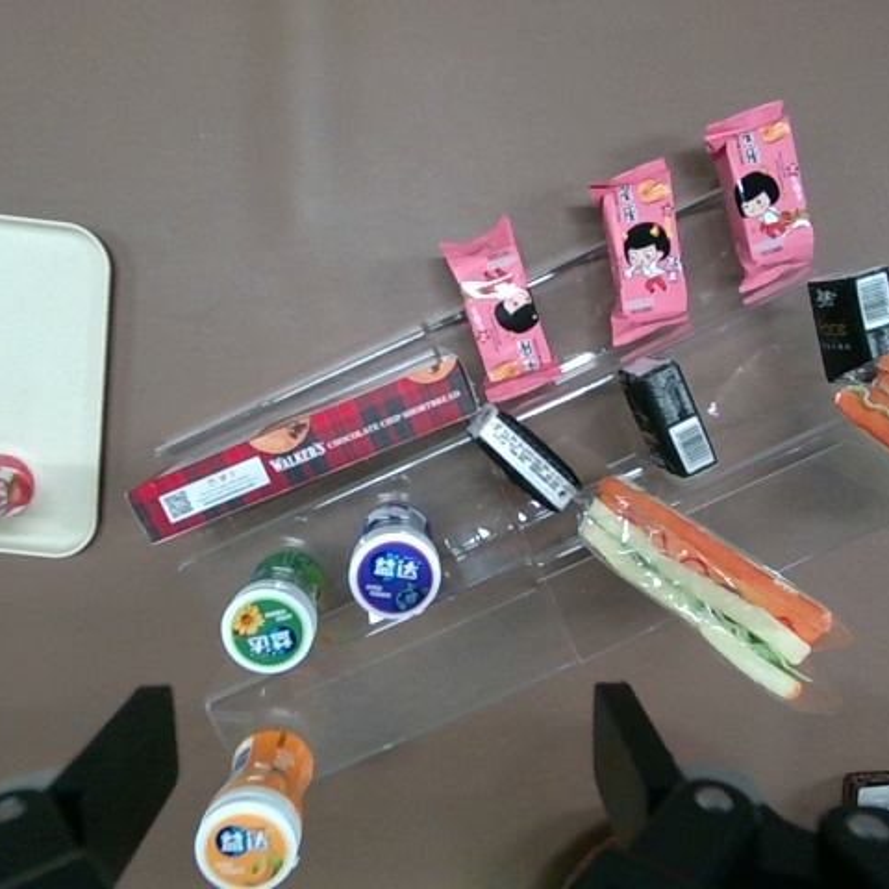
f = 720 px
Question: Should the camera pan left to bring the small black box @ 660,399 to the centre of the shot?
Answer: no

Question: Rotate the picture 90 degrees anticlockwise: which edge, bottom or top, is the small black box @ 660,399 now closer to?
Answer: top

